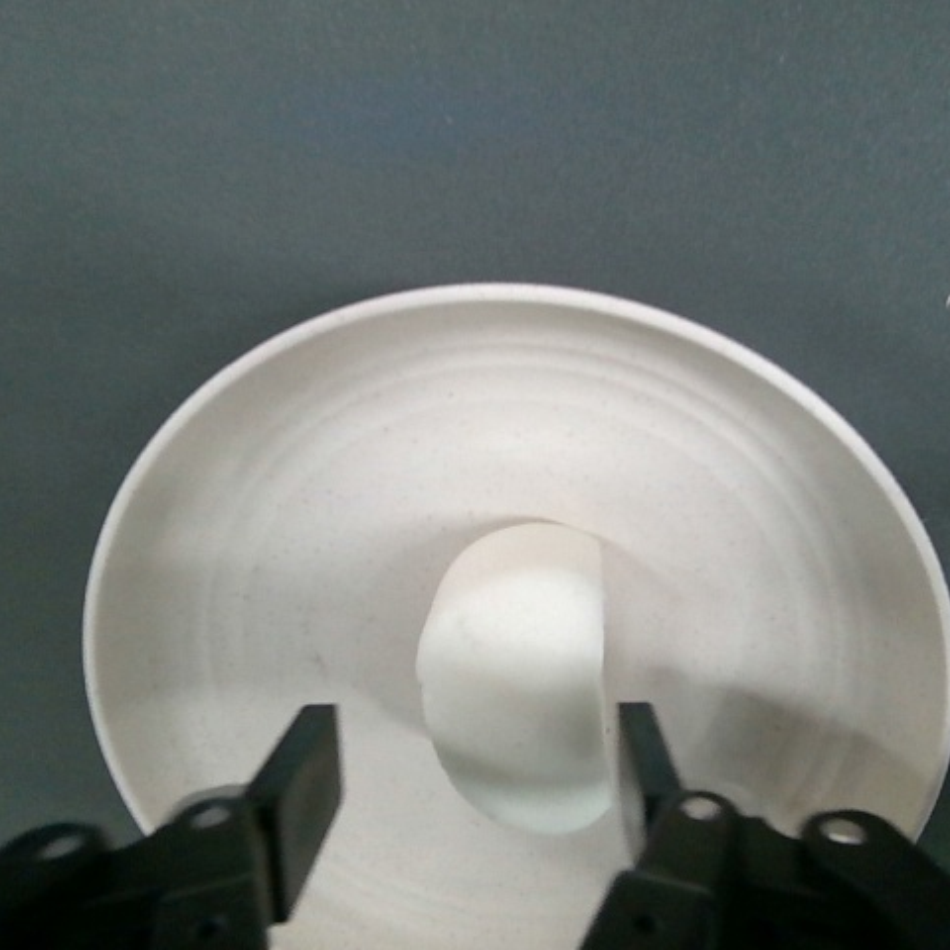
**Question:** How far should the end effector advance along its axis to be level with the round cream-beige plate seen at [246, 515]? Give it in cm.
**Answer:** 2.1 centimetres

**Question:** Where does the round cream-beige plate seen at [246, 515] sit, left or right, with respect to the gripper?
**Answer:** left

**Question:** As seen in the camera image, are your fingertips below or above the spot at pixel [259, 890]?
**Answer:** above

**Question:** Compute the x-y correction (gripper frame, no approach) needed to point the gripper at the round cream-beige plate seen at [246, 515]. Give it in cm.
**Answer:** left 5.6 centimetres, up 5.3 centimetres

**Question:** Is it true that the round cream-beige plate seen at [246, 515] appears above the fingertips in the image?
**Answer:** yep

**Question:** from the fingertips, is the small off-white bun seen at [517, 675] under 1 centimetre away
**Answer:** nope

